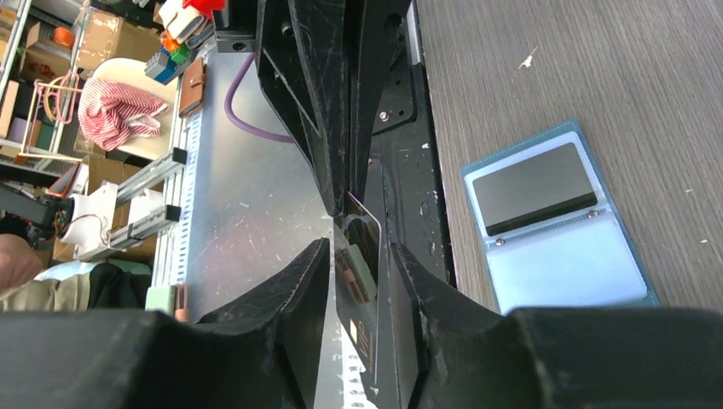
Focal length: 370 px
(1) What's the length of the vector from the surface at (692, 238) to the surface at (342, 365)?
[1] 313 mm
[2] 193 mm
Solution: 1
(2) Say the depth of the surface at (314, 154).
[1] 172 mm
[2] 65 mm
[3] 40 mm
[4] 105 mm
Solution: 1
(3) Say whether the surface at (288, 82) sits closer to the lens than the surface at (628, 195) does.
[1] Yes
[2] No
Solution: 1
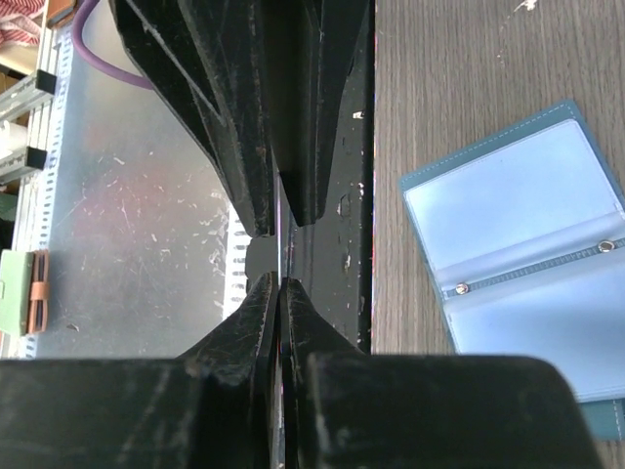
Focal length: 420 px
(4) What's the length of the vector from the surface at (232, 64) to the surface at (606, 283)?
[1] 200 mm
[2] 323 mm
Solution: 1
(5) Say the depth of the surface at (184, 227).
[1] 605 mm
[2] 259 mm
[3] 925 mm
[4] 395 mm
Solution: 4
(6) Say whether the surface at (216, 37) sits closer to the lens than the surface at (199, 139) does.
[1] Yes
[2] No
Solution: 1
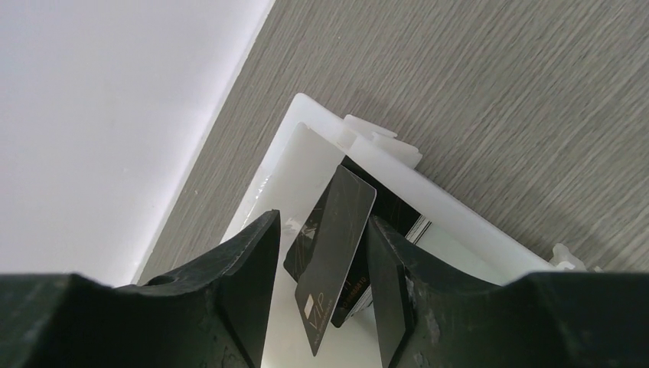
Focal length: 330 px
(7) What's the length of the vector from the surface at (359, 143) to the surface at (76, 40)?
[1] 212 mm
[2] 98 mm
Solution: 1
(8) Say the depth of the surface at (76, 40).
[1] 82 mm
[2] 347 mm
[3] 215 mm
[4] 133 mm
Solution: 3
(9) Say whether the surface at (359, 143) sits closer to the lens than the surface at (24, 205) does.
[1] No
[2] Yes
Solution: 2
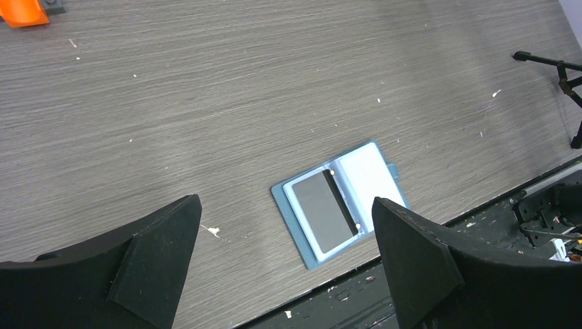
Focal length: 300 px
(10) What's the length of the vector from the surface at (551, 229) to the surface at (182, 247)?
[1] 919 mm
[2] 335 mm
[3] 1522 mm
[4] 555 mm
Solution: 4
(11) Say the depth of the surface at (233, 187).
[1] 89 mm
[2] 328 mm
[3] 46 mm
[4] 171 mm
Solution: 2
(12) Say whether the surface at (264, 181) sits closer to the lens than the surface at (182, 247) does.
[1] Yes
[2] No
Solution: 2
